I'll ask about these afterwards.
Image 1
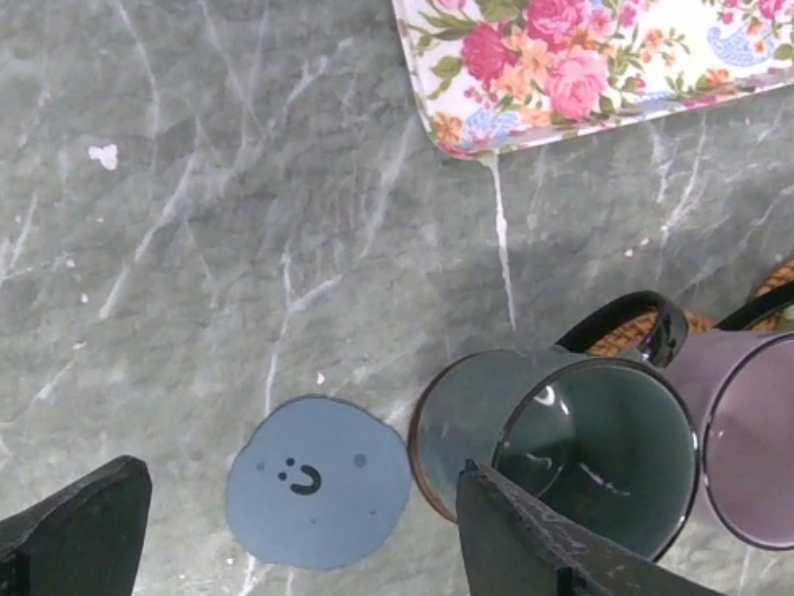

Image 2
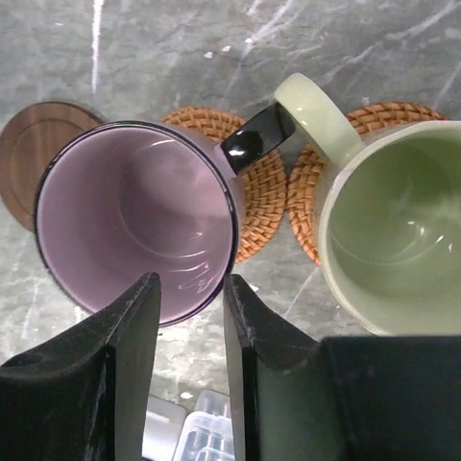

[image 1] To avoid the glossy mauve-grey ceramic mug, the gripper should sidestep left.
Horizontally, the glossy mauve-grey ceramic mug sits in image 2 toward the left.
